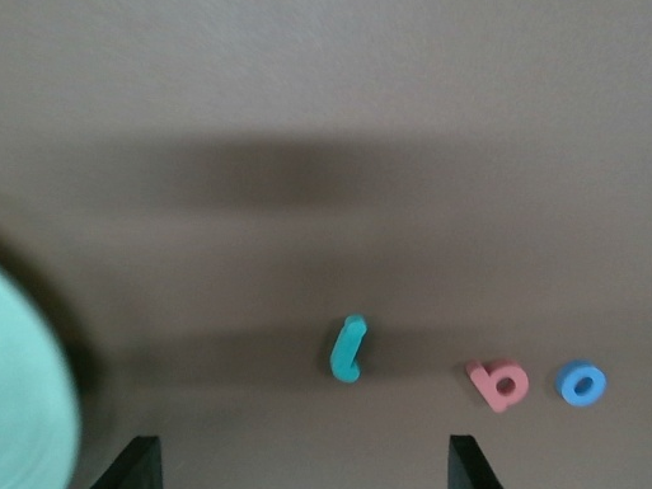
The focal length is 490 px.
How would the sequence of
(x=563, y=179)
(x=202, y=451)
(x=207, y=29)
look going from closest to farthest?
(x=207, y=29) < (x=563, y=179) < (x=202, y=451)

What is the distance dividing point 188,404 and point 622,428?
0.24 meters

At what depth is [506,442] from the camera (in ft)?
0.89

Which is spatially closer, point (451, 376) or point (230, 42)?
point (230, 42)

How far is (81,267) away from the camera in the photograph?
21.8cm

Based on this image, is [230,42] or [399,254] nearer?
[230,42]

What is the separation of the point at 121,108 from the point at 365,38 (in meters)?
0.10

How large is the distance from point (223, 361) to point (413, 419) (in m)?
0.11

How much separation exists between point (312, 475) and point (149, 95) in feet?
0.68

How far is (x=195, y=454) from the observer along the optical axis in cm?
25.3

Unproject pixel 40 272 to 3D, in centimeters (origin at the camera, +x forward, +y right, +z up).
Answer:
(21.7, -12.5, -1.2)

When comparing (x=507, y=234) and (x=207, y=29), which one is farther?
(x=507, y=234)

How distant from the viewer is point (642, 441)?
281 mm

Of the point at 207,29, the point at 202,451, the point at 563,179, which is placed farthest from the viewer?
the point at 202,451

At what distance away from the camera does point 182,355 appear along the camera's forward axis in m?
0.24

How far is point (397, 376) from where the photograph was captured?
0.25 meters

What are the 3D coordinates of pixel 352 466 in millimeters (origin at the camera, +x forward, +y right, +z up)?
(265, 15, -122)

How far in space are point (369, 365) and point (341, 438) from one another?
4.6 centimetres

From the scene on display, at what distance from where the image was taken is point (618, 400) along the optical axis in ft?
0.89

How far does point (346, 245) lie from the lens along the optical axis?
0.748 ft

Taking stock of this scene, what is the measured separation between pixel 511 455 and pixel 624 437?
0.228 feet

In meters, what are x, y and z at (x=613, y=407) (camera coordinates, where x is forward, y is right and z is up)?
(0.272, 0.164, -0.093)

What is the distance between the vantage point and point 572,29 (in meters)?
0.21
